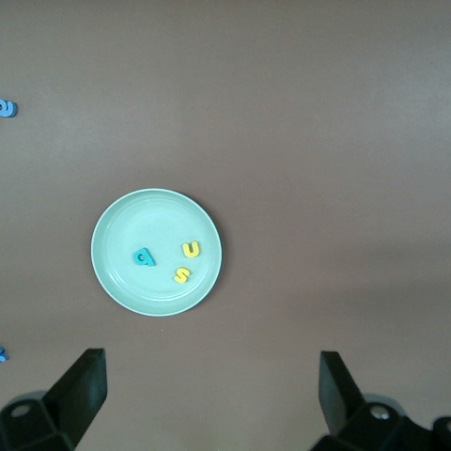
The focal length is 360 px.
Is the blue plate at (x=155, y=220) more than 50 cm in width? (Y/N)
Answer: N.
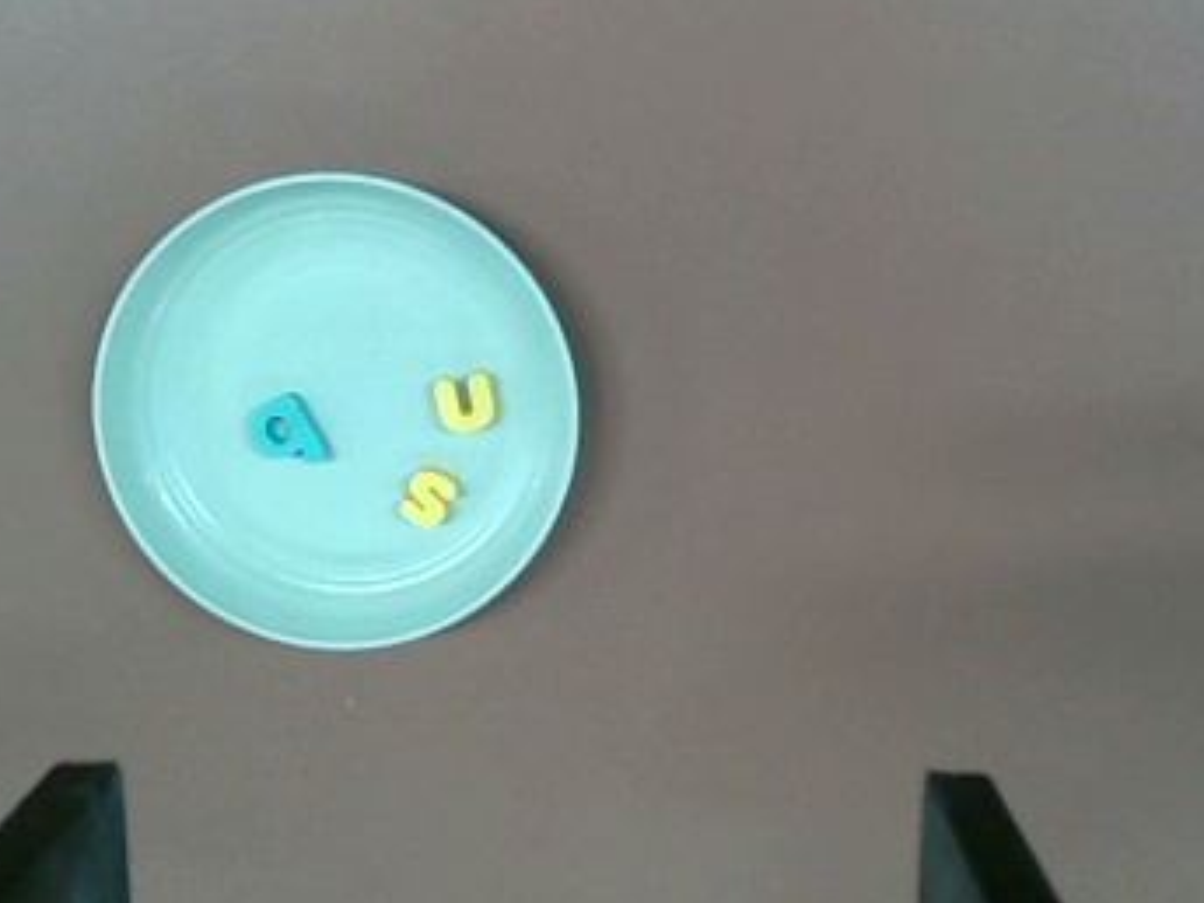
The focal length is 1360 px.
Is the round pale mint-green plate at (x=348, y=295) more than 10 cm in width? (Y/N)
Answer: Y.
